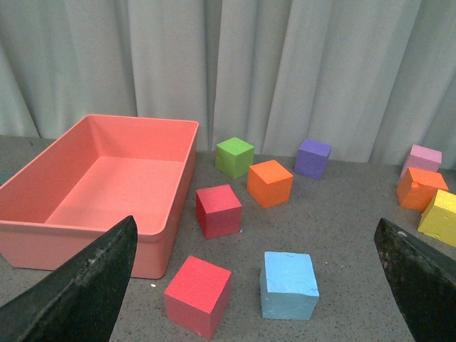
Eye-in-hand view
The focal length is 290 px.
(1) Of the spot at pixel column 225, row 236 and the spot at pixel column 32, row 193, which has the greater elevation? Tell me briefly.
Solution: It's the spot at pixel column 32, row 193.
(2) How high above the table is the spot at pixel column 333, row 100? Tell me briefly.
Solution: Its height is 14.9 cm.
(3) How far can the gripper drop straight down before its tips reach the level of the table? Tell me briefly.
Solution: I'd estimate 27.6 cm.
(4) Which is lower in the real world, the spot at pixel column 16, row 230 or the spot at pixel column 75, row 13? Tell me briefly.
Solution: The spot at pixel column 16, row 230 is lower.
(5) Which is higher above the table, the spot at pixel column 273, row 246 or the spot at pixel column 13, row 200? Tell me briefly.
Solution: It's the spot at pixel column 13, row 200.
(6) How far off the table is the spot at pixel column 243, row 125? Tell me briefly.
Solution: It's 7.4 cm up.
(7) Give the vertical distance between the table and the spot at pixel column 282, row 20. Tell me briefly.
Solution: Its height is 29.8 cm.
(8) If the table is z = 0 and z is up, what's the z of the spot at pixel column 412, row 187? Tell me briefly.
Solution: It's 4.9 cm up.
